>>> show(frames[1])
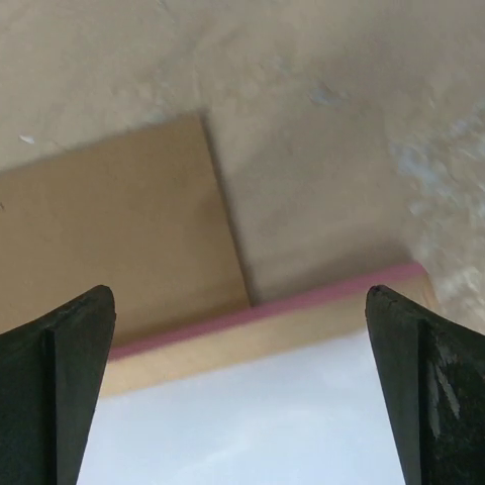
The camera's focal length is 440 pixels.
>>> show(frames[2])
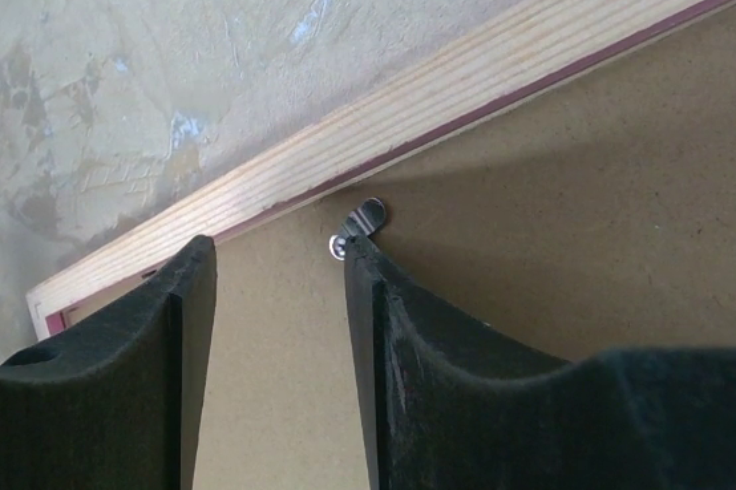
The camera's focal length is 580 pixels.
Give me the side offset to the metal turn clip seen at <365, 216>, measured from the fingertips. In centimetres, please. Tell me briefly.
Measured left/right from the fingertips, the metal turn clip seen at <365, 216> sits 2.2 cm right.
